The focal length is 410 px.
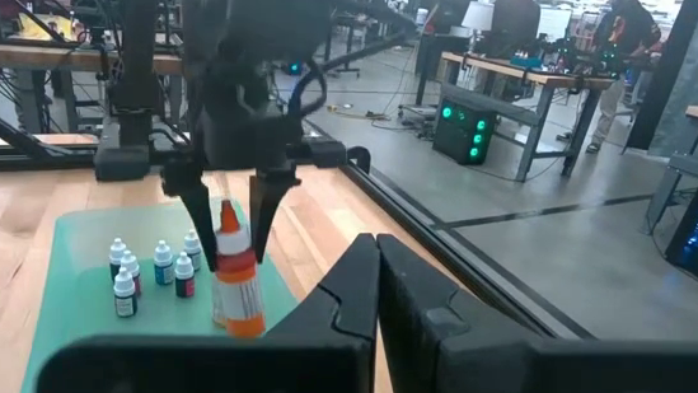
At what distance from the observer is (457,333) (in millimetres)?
60

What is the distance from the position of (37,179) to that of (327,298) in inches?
28.88

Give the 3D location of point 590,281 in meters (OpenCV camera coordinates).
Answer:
(1.228, 0.433, 2.137)

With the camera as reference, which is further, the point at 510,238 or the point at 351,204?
the point at 510,238

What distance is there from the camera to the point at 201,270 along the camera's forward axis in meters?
0.476

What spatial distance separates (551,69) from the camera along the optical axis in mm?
3042

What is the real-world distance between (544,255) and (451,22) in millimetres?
2032

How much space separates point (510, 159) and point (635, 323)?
2.122 meters

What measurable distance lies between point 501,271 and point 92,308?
2.033 m

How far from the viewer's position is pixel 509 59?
3.165 m

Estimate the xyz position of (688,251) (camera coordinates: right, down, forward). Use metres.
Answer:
(1.921, 0.309, 2.388)

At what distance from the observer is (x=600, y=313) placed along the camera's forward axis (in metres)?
1.912

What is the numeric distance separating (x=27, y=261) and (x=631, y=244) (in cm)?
295.0

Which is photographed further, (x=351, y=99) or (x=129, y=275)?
(x=351, y=99)

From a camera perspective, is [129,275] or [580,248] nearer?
[129,275]

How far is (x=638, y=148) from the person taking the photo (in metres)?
4.090

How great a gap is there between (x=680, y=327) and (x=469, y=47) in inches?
91.88

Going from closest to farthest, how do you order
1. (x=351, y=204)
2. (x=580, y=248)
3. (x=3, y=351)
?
1. (x=3, y=351)
2. (x=351, y=204)
3. (x=580, y=248)

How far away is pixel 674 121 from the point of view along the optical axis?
12.550 feet

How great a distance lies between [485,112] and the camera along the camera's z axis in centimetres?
329.2

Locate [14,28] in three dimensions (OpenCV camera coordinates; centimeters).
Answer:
(-135.5, -67.9, 159.2)

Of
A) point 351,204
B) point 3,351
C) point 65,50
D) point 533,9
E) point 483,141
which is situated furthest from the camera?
point 483,141

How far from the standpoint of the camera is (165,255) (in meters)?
0.436
